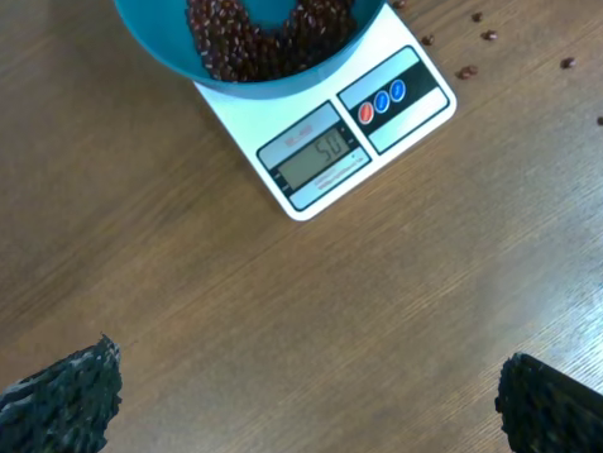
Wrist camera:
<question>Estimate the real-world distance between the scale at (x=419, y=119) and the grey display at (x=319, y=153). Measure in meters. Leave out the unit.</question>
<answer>0.079</answer>
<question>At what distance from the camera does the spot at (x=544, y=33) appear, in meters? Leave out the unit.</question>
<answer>0.318</answer>
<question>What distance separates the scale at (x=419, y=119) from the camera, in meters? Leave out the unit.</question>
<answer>0.302</answer>
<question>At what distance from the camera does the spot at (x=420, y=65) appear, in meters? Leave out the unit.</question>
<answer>0.302</answer>
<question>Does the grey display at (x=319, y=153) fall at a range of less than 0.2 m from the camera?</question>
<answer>No</answer>
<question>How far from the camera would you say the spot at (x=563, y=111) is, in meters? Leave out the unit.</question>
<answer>0.311</answer>
